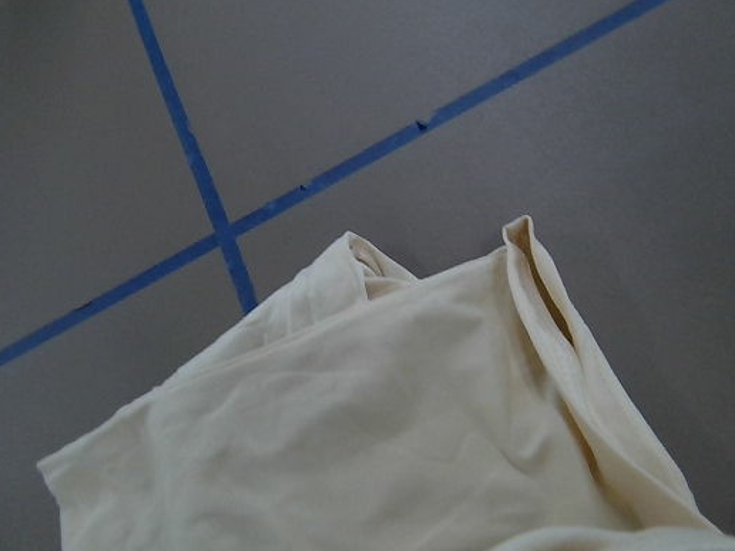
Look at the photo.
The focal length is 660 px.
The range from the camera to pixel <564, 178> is 330mm.
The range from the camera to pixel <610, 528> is 262mm.
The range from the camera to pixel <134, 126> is 431mm.
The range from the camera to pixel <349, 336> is 311mm.
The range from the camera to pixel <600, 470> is 270mm.
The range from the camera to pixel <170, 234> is 388mm.
